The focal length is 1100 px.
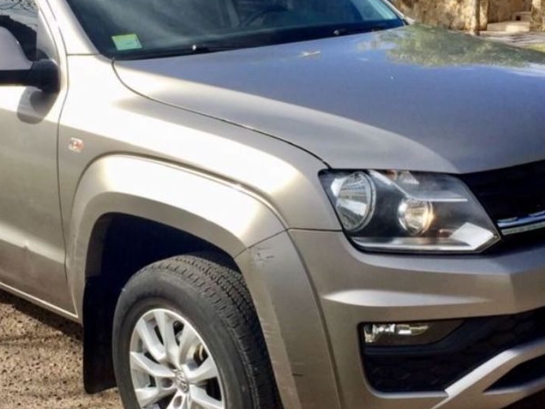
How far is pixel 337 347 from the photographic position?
2.99 meters

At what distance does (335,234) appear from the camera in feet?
9.73

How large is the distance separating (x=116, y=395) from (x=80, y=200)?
3.47 feet

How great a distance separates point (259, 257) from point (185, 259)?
38 centimetres

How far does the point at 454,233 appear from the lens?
3010 millimetres

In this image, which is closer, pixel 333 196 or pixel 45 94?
pixel 333 196

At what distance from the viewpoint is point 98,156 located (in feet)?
11.7

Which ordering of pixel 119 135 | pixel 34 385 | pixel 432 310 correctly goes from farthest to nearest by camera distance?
pixel 34 385, pixel 119 135, pixel 432 310

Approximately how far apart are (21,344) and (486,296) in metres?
2.58

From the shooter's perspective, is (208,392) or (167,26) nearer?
(208,392)

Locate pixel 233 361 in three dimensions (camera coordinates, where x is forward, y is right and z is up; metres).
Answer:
(3.17, -0.11, -0.45)

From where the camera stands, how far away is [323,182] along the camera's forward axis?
9.81 feet

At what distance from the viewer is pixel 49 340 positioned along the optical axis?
4923 mm

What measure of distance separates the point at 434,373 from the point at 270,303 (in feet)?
1.61

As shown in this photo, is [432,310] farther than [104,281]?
No

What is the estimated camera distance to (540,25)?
20.9m

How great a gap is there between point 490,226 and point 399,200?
26cm

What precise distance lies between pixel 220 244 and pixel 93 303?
84 centimetres

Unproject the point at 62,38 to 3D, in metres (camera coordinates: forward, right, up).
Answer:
(3.85, -0.74, 0.59)

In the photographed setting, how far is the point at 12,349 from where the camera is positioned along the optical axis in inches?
190

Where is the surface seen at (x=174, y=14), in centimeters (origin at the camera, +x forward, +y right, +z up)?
(408, -37, 71)

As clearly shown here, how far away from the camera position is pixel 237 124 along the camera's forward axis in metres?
3.22

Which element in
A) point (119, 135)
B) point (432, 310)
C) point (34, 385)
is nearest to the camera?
point (432, 310)
